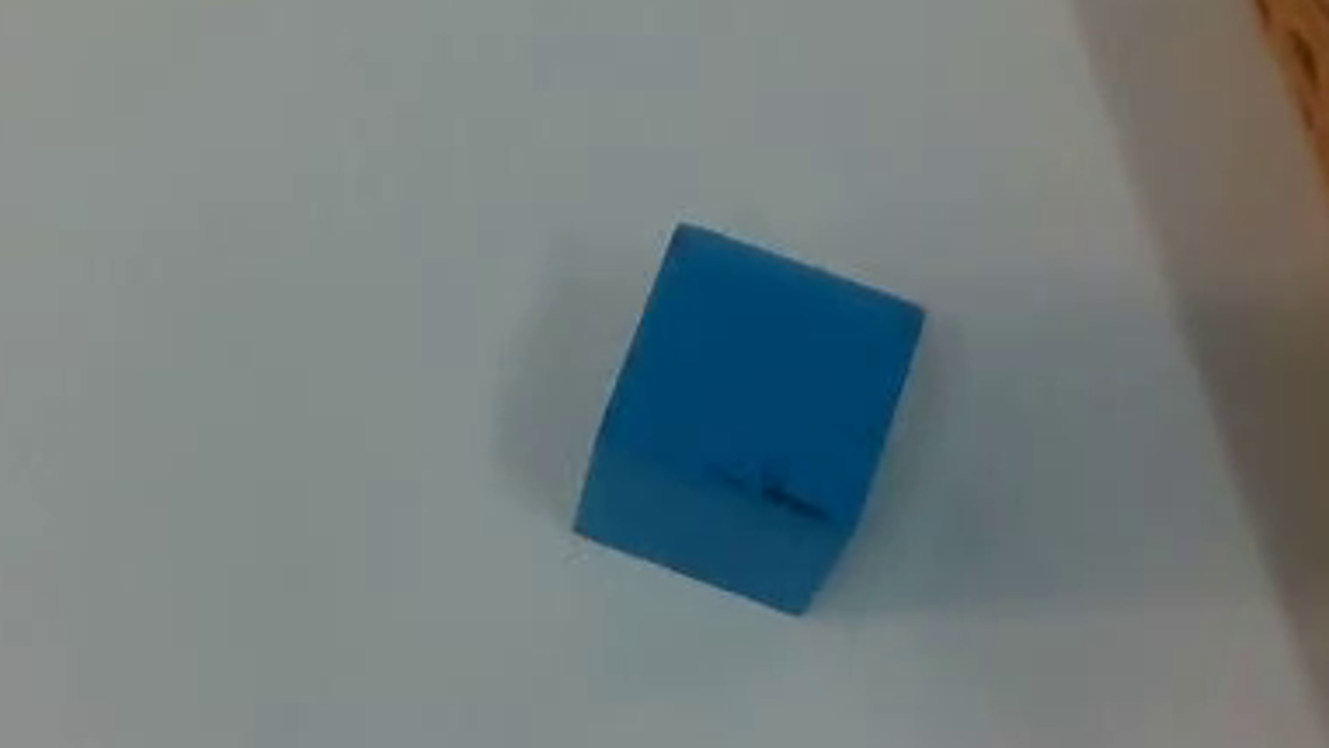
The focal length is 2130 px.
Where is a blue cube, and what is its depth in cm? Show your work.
Location: (760, 387)
Edge pixels: (693, 575), (804, 267)
Span in pixels = sqrt((804 - 693)^2 + (575 - 267)^2) = 327 px
Physical span ≈ 6.3 cm
Distance = focal length * physical span / span in pixels = 2130 * 6.3 / 327 = 41.0 cm
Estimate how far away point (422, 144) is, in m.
0.450
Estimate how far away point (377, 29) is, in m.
0.459
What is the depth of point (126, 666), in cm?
40.5
